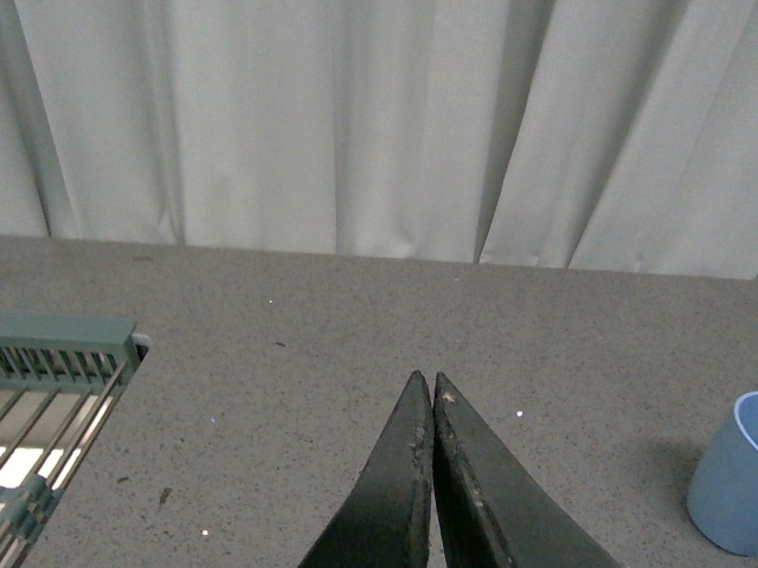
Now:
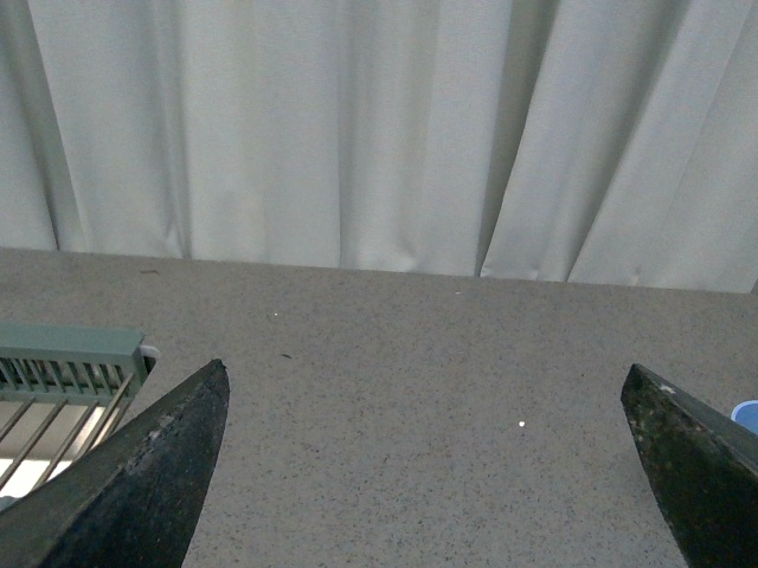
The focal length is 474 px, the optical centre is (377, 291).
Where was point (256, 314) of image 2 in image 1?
[250, 301]
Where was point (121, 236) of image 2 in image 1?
[113, 222]
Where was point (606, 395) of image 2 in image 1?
[606, 384]
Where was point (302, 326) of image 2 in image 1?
[297, 313]
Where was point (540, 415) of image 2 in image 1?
[539, 405]
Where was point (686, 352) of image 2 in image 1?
[688, 340]
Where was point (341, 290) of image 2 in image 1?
[337, 277]
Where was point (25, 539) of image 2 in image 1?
on the gripper
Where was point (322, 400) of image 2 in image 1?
[317, 389]
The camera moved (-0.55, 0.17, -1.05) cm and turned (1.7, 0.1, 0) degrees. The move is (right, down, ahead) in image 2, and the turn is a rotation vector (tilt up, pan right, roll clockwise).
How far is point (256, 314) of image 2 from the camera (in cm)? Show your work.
Same point in image 1: (250, 301)
Lens distortion: small
Corrected for the turn = (250, 301) rotated by (-1.7, -0.1, 0) degrees = (249, 315)
Parallax in x = 249 - 256 = -7 px, too small to triangulate
Depth: about 56.8 cm
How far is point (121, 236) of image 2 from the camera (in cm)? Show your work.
Same point in image 1: (113, 222)
Lens distortion: small
Corrected for the turn = (113, 222) rotated by (-1.7, -0.1, 0) degrees = (113, 236)
Parallax in x = 113 - 121 = -8 px, too small to triangulate
Depth: about 64.0 cm
